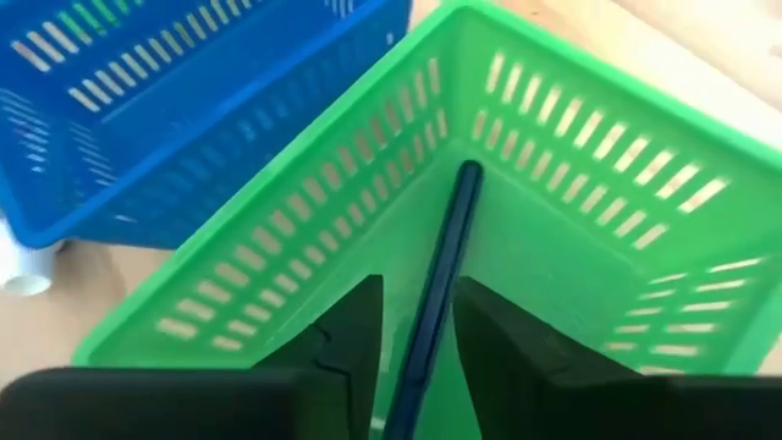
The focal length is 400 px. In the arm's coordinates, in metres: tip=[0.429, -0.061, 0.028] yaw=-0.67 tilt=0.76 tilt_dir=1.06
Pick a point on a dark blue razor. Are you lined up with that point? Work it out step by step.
Dark blue razor: pixel (436, 264)
Spot straight below the gripper: (431, 308)
Offset right in the picture ≈ 0.002 m
Offset up in the picture ≈ 0.015 m
Picture right, in the arm's axes = (cos(yaw), sin(yaw)) = (cos(-0.67), sin(-0.67)) = (0.784, -0.621)
Picture up, in the arm's axes = (-sin(yaw), cos(yaw)) = (0.621, 0.784)
Move = offset right * picture right + offset up * picture up = 0.002 * (0.784, -0.621) + 0.015 * (0.621, 0.784) = (0.011, 0.011) m
New position = tip + move = (0.429, -0.061) + (0.011, 0.011) = (0.440, -0.050) m
Length of the move = sqrt(0.011^2 + 0.011^2) = 0.016 m
Lined up (within 0.02 m)? 0.016 < 0.02, so yes
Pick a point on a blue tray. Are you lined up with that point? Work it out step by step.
Blue tray: pixel (183, 110)
Spot straight below the gripper: (431, 308)
Offset right in the picture ≈ -0.117 m
Offset up in the picture ≈ 0.099 m
Picture right, in the arm's axes = (cos(yaw), sin(yaw)) = (cos(-0.67), sin(-0.67)) = (0.784, -0.621)
Picture up, in the arm's axes = (-sin(yaw), cos(yaw)) = (0.621, 0.784)
Move = offset right * picture right + offset up * picture up = -0.117 * (0.784, -0.621) + 0.099 * (0.621, 0.784) = (-0.030, 0.150) m
New position = tip + move = (0.429, -0.061) + (-0.030, 0.150) = (0.399, 0.089) m
Length of the move = sqrt((-0.030)^2 + 0.150^2) = 0.153 m
Lined up (within 0.02 m)? 0.153 >= 0.02, so no
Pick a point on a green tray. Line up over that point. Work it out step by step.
Green tray: pixel (574, 159)
Spot straight below the gripper: (431, 308)
Offset right in the picture ≈ 0.050 m
Offset up in the picture ≈ 0.046 m
Picture right, in the arm's axes = (cos(yaw), sin(yaw)) = (cos(-0.67), sin(-0.67)) = (0.784, -0.621)
Picture up, in the arm's axes = (-sin(yaw), cos(yaw)) = (0.621, 0.784)
Move = offset right * picture right + offset up * picture up = 0.050 * (0.784, -0.621) + 0.046 * (0.621, 0.784) = (0.068, 0.005) m
New position = tip + move = (0.429, -0.061) + (0.068, 0.005) = (0.497, -0.056) m
Length of the move = sqrt(0.068^2 + 0.005^2) = 0.068 m
Lined up before moving (within 0.02 m)? 0.068 >= 0.02, so no
